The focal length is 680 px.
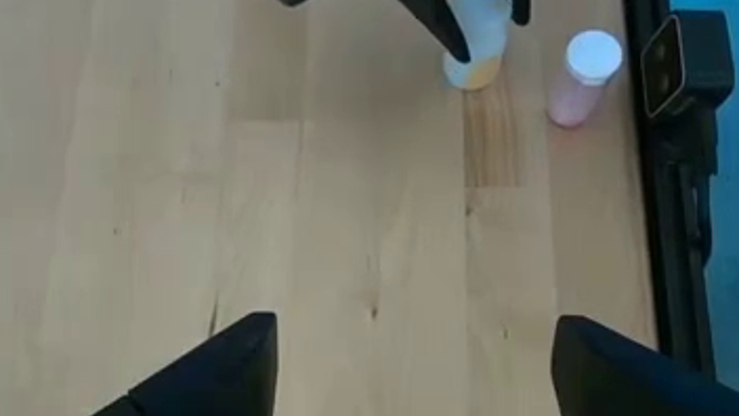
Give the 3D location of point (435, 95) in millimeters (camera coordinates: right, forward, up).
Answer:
(38, 403, 66)

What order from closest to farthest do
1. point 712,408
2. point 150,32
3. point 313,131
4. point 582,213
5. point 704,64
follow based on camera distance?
point 712,408 → point 704,64 → point 582,213 → point 313,131 → point 150,32

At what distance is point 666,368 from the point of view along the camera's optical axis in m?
0.085

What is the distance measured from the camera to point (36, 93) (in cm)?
41.9

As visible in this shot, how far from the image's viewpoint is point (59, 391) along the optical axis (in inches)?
14.04

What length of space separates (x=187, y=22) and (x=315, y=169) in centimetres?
13.2

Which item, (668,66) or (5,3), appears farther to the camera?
(5,3)

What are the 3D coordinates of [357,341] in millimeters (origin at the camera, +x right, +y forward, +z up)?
(-6, 357, -71)

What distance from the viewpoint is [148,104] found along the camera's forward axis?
41.1 cm

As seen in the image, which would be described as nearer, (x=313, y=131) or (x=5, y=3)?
(x=313, y=131)

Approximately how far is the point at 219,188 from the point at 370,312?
113 millimetres

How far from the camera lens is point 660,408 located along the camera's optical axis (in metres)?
0.075

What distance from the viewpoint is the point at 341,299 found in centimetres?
36.5

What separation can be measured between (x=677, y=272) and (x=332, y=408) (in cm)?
19.5

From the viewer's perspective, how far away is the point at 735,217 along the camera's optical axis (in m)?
1.213

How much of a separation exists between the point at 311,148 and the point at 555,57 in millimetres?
154

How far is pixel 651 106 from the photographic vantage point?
1.220 ft

